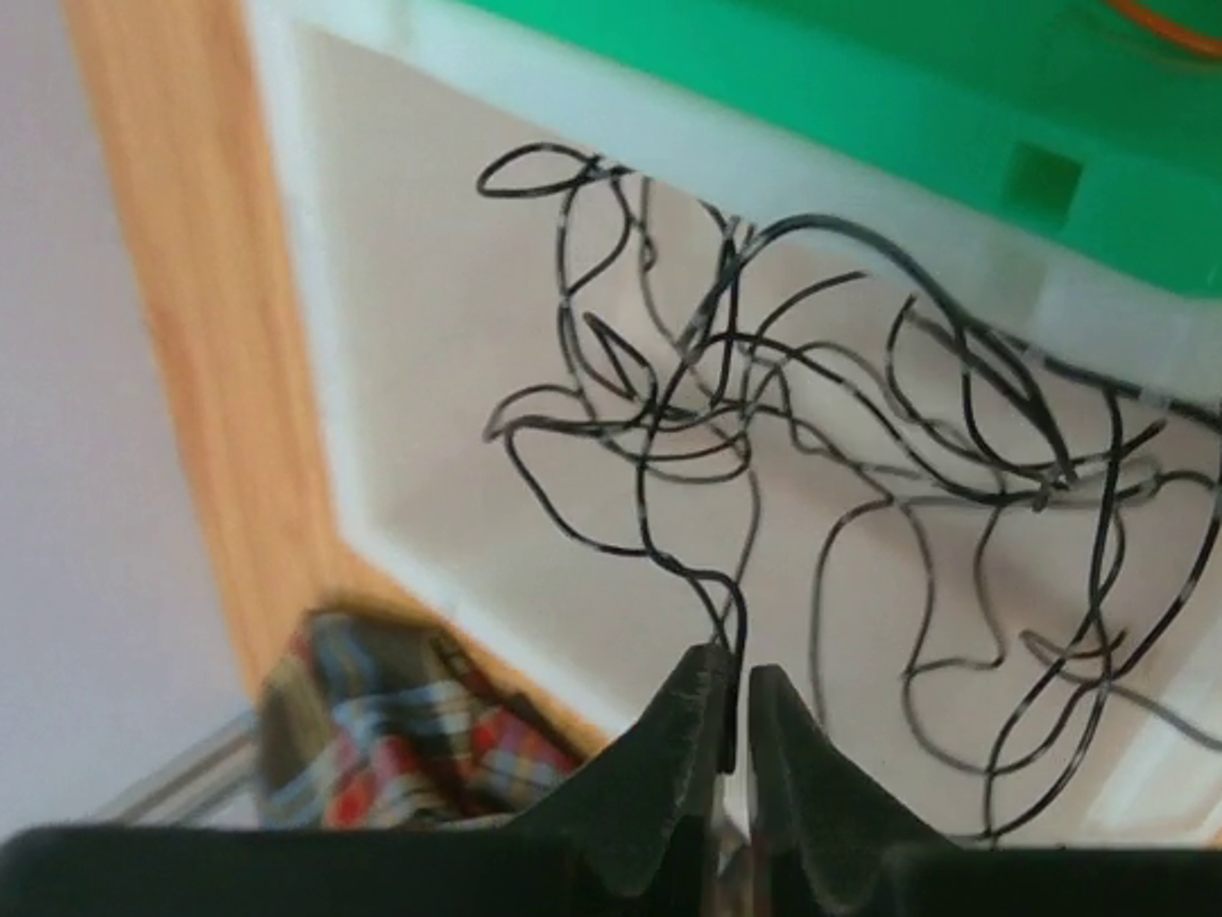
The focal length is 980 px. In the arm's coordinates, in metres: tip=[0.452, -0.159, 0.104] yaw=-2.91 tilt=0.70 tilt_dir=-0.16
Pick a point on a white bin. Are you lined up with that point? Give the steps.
White bin: pixel (419, 340)
Spot straight below the gripper: (971, 474)
Offset right in the image ≈ -0.089 m
Offset up in the image ≈ 0.025 m
Image right, in the arm's axes = (cos(yaw), sin(yaw)) = (cos(-2.91), sin(-2.91)) = (-0.973, -0.230)
Image up, in the arm's axes = (-sin(yaw), cos(yaw)) = (0.230, -0.973)
Move = offset right × image right + offset up × image up = -0.089 × (-0.973, -0.230) + 0.025 × (0.230, -0.973) = (0.092, -0.004) m
New position = tip + move = (0.452, -0.159) + (0.092, -0.004) = (0.544, -0.163) m
Length of the move = √(0.092² + (-0.004)²) = 0.092 m
Lined up (within 0.02 m)? 0.092 ≥ 0.02, so no
